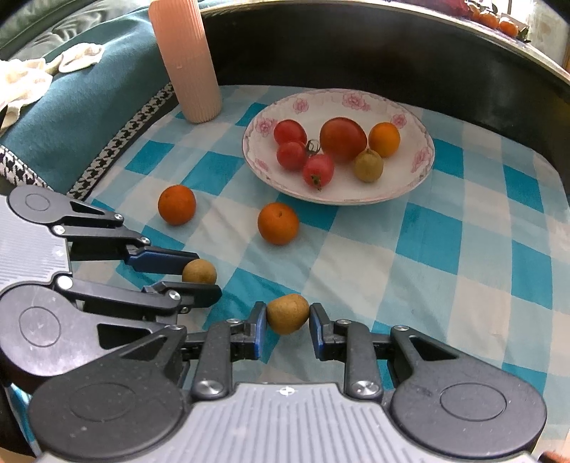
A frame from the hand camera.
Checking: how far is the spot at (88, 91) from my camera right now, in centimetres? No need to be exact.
21 centimetres

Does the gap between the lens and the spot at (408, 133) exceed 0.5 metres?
no

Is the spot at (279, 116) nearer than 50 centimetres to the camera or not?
yes

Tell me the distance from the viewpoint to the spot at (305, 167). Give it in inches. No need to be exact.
8 inches

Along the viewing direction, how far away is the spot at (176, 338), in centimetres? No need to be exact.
8 centimetres

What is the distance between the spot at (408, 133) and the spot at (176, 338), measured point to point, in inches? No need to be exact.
10 inches

